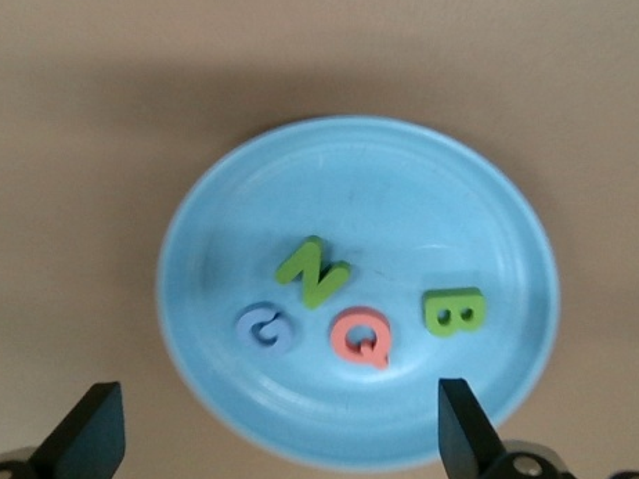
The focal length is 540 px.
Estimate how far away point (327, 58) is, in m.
0.253
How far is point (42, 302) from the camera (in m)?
0.310
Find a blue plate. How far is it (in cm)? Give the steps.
Position in the image: (423, 193)
Opposite edges: (156, 293), (559, 293)
Span in the image = 559 − 156 = 403 px
Physical span ≈ 19.7 cm
Distance = focal length × physical span / span in the image = 540 × 19.7 / 403 = 26.4 cm
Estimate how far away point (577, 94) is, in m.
0.247
